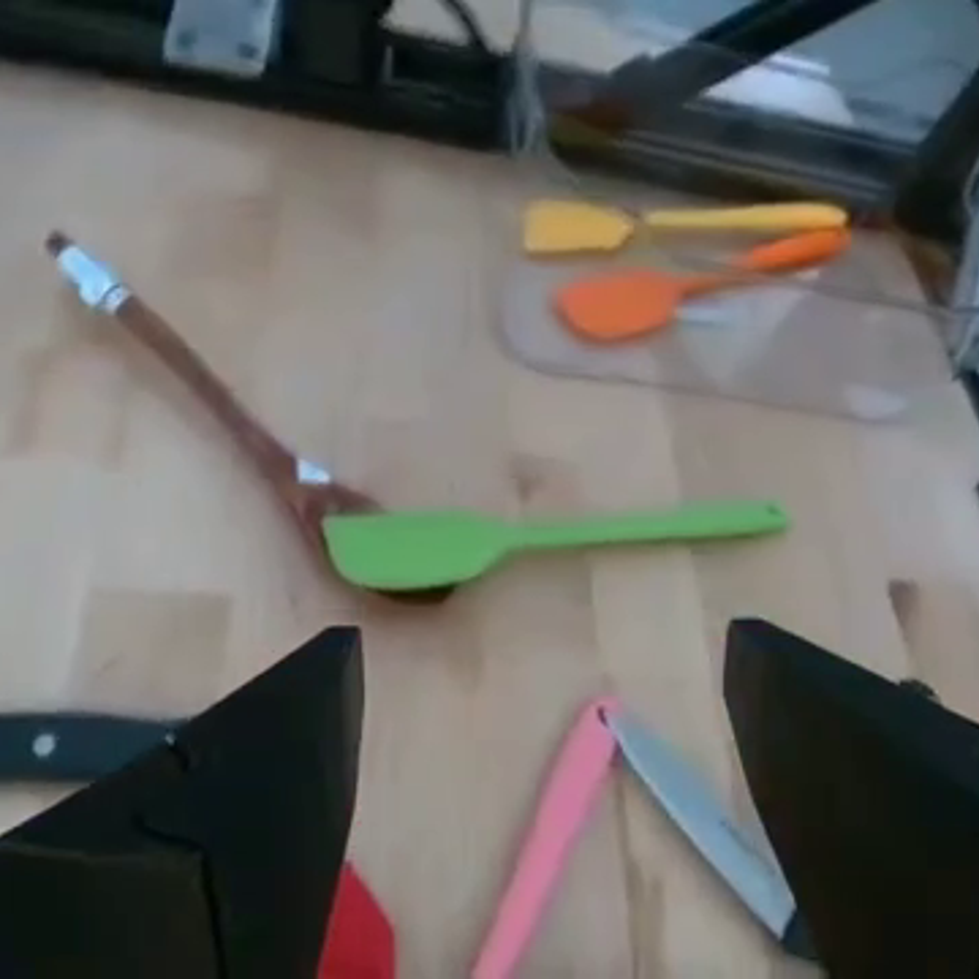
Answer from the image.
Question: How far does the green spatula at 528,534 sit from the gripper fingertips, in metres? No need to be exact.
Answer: 0.23

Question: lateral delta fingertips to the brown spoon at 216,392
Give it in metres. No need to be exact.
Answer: left: 0.10

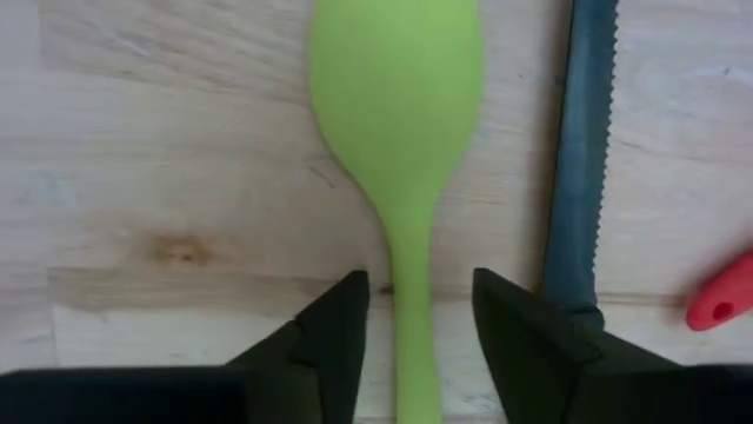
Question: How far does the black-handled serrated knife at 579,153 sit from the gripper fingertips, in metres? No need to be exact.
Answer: 0.06

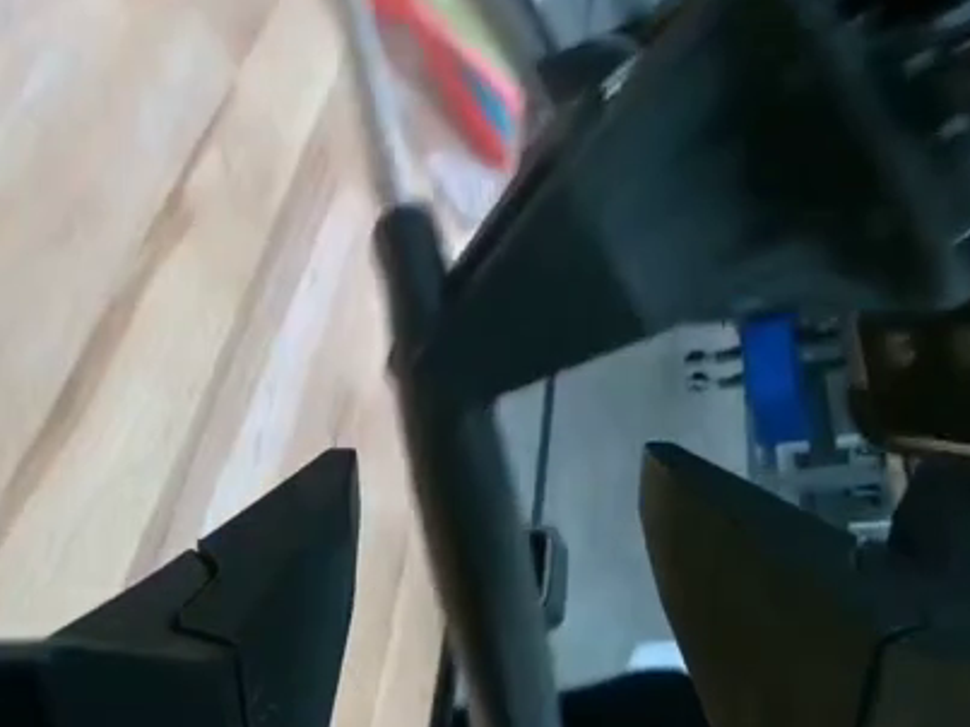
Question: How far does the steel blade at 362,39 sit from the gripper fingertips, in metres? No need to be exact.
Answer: 0.37

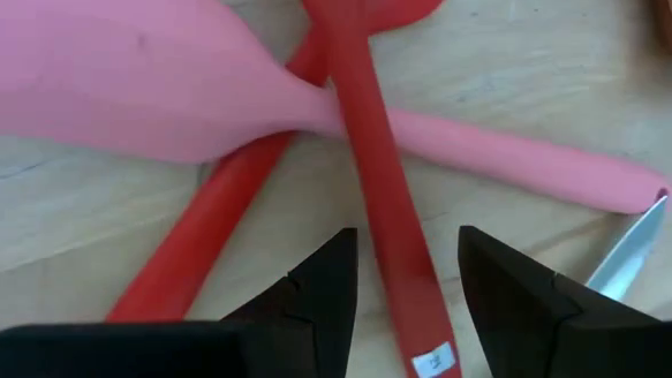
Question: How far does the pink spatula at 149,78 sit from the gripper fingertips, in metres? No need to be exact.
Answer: 0.08

